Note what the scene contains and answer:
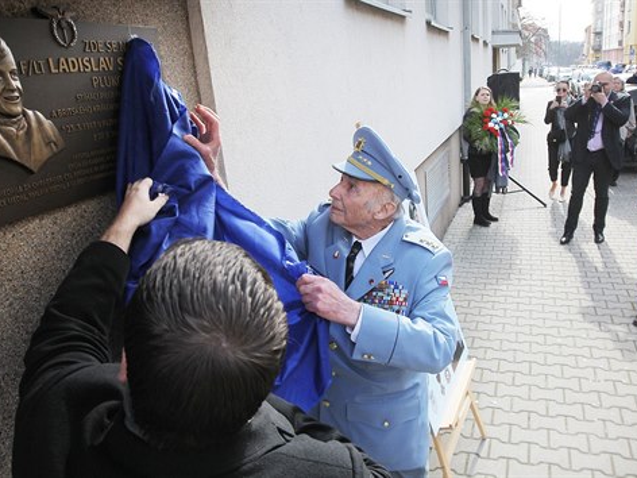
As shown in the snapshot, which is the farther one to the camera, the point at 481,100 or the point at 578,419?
the point at 481,100

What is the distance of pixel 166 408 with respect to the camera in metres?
0.91

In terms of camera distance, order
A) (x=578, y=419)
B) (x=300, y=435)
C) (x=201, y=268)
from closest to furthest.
(x=201, y=268)
(x=300, y=435)
(x=578, y=419)

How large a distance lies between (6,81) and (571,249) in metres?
7.06

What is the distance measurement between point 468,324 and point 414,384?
343 centimetres

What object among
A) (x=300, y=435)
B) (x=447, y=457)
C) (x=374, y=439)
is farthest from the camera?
(x=447, y=457)

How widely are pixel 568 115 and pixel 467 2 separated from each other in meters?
3.64

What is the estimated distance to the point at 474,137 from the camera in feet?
26.0

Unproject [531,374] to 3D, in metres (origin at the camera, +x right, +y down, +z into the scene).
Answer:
(1.68, 1.07, 4.43)

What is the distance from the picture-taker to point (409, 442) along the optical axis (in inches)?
80.7

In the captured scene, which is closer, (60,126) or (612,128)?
(60,126)

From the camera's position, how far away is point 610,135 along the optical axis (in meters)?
6.50

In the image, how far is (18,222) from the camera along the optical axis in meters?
1.46

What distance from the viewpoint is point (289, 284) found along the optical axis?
1684 mm

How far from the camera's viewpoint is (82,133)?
1598 millimetres

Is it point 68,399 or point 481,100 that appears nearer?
point 68,399

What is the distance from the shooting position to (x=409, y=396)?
2.05m

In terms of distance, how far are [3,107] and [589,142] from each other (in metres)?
6.65

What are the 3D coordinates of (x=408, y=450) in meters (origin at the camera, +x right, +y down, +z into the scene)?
(0.33, 0.77, 2.05)

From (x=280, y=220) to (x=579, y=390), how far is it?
3032 millimetres

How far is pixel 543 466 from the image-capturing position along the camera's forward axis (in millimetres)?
3410

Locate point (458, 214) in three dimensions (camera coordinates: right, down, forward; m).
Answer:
(2.35, -0.42, 9.43)

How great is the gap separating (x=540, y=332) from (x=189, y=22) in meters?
4.22
